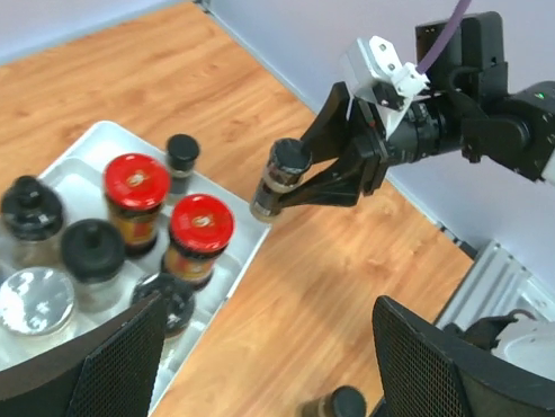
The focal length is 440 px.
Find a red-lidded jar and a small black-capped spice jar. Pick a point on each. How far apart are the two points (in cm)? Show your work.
Red-lidded jar: pixel (135, 178), depth ≈ 44.6 cm
Small black-capped spice jar: pixel (340, 409), depth ≈ 44.3 cm
Offset in the image plane ≈ 31.3 cm
Depth offset = 44.6 - 44.3 = 0.3 cm
Total distance = √(offset in the image plane² + depth offset²) = √(31.3² + 0.3²) = 31.3 cm
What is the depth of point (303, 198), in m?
0.445
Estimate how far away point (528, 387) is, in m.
0.076
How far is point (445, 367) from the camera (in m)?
0.090
